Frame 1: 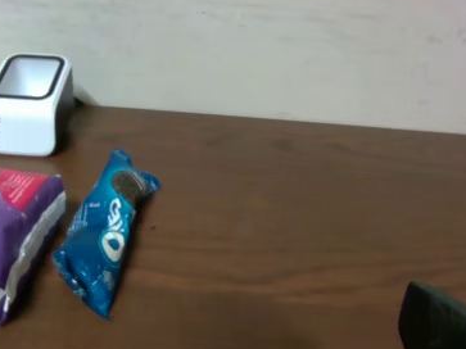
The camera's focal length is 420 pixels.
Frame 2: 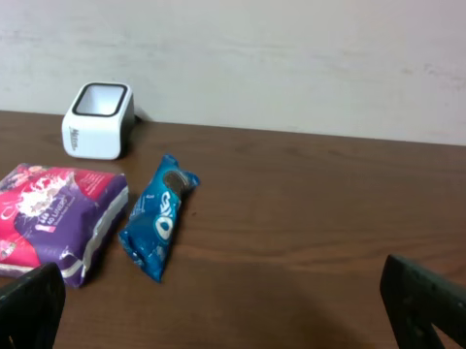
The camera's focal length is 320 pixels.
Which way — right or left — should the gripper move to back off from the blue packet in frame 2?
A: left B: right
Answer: B
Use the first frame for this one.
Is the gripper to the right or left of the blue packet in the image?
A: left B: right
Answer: B
